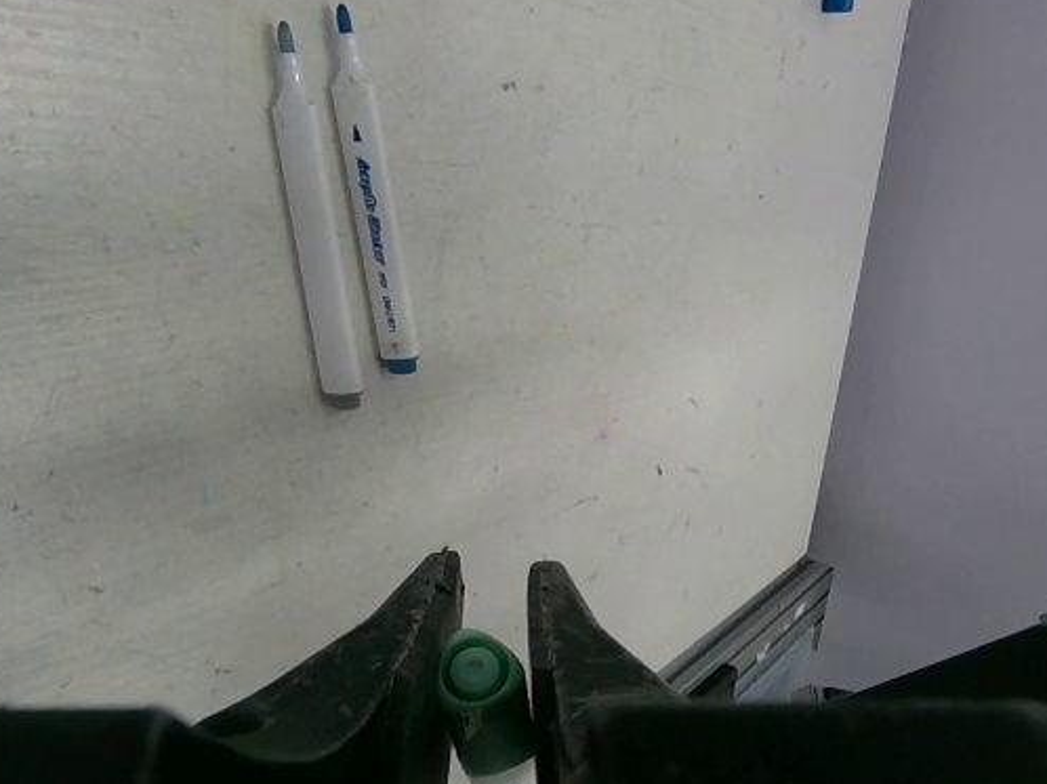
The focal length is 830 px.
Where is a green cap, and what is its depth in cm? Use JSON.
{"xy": [482, 679], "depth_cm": 12.4}
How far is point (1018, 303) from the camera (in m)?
0.61
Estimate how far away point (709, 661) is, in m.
0.61
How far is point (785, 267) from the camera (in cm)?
52.4
